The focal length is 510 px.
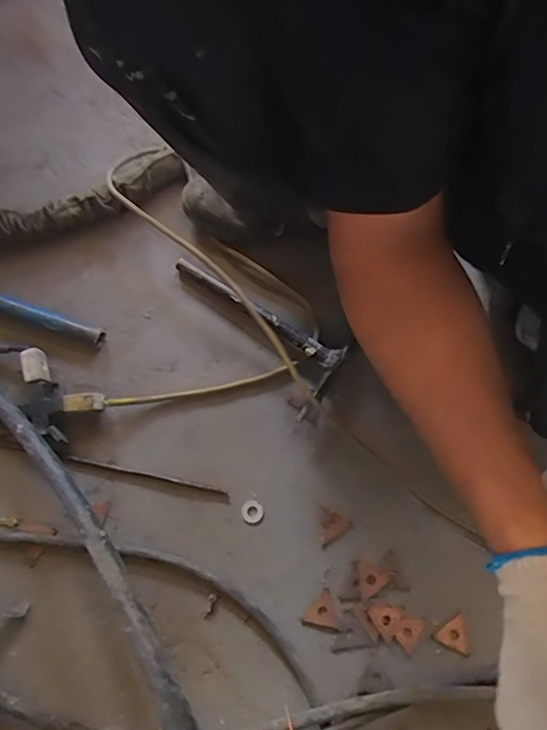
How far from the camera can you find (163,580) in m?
0.535

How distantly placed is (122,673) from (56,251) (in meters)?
0.508

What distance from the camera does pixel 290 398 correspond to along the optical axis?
60.0cm

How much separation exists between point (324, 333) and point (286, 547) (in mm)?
249

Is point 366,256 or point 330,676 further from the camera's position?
point 330,676

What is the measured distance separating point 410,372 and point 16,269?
0.605 m

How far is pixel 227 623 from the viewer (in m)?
0.531

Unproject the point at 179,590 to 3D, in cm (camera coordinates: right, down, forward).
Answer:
(-9.9, 23.7, 53.3)

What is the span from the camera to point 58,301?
0.656 meters

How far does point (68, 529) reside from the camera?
553mm

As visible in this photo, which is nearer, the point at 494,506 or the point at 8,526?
the point at 494,506

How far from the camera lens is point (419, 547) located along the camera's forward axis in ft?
1.834

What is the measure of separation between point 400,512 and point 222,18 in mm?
490

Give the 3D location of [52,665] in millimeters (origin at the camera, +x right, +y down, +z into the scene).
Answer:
(-228, 309, 522)

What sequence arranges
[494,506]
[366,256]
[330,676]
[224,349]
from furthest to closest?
1. [224,349]
2. [330,676]
3. [366,256]
4. [494,506]

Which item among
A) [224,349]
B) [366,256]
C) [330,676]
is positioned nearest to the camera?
[366,256]

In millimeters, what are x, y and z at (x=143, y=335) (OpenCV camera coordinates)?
(-162, -37, 629)

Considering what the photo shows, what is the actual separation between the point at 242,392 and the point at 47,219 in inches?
13.29

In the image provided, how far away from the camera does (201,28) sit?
0.244 metres

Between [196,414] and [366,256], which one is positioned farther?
[196,414]

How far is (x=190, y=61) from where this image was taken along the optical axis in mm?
253

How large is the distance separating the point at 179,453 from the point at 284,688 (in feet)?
0.860

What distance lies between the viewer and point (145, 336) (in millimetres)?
629
